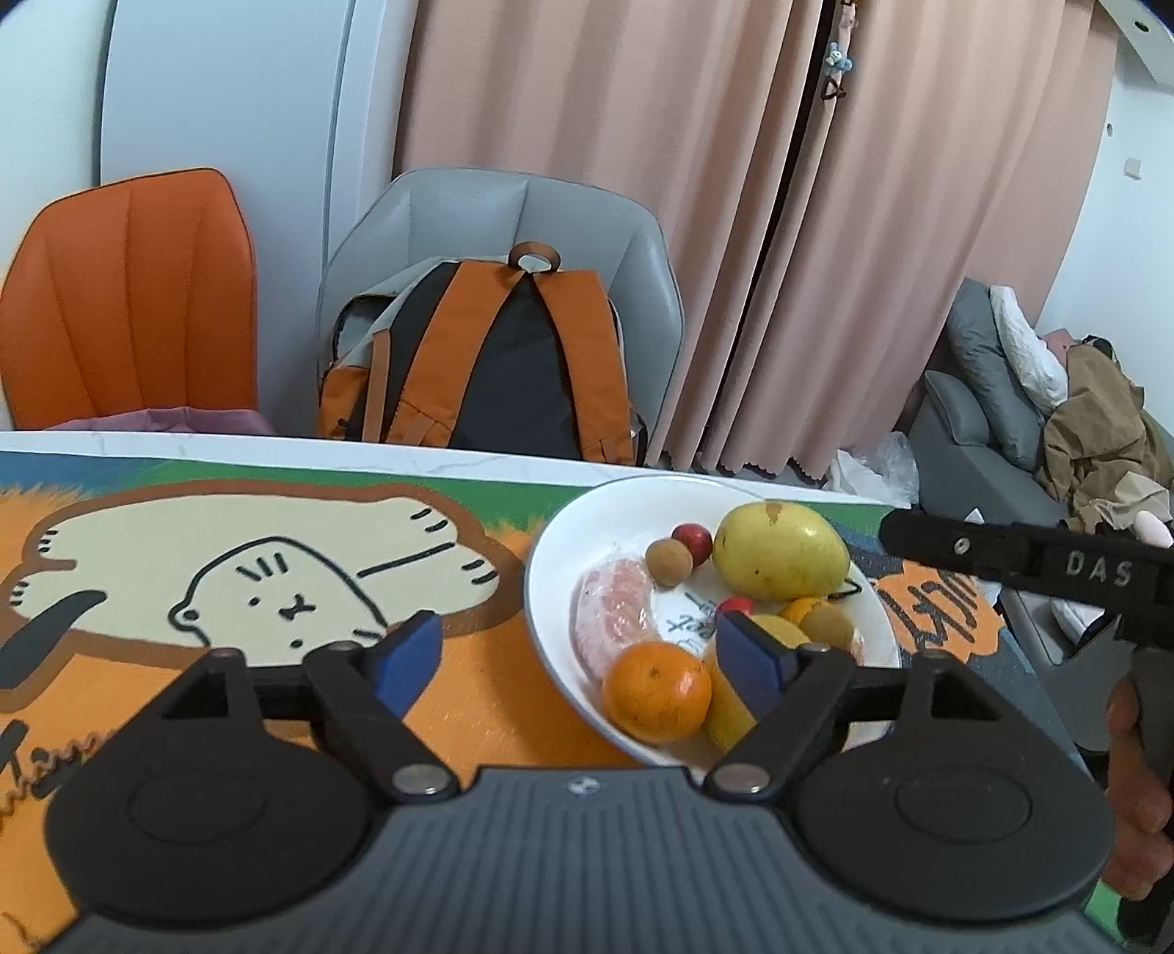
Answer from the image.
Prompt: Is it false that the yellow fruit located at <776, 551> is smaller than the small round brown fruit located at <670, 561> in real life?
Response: yes

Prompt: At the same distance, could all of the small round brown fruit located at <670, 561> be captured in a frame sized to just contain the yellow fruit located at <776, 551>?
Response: yes

